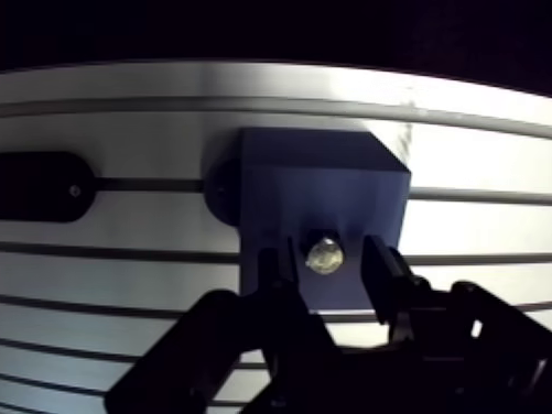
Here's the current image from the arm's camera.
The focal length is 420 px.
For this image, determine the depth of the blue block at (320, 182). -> 17.4 centimeters
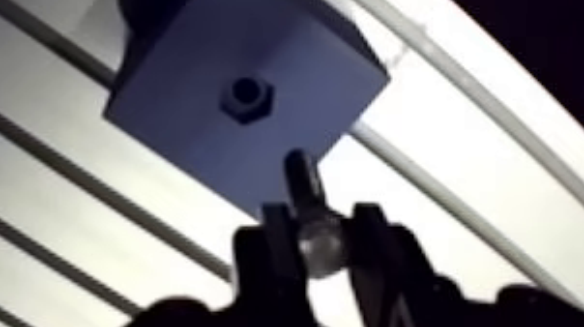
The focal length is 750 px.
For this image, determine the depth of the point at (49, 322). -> 38.2 centimeters
